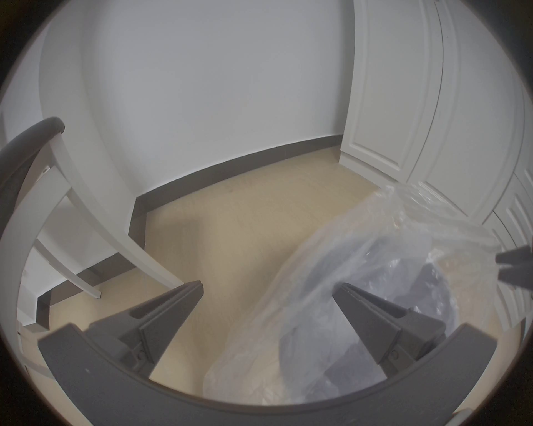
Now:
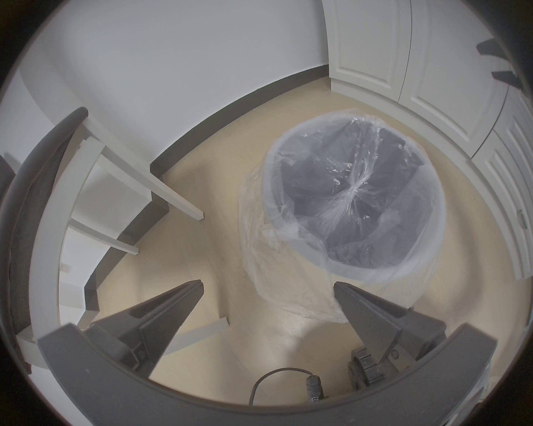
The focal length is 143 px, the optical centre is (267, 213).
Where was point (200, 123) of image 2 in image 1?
[203, 170]
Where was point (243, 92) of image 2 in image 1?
[255, 148]
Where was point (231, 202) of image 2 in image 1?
[220, 279]
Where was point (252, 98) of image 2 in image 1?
[261, 156]
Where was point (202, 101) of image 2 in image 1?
[211, 146]
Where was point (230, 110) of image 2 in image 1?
[237, 163]
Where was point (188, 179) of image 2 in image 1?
[174, 231]
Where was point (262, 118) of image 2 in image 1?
[268, 181]
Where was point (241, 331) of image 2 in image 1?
hidden
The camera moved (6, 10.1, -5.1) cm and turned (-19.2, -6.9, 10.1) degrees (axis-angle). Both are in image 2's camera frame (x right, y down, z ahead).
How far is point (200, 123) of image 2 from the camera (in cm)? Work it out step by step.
In image 1: (203, 170)
Lens distortion: too large to triangulate
Estimated depth ≈ 59.9 cm
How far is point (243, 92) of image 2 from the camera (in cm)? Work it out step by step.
In image 1: (255, 148)
Lens distortion: too large to triangulate
Estimated depth ≈ 60.0 cm
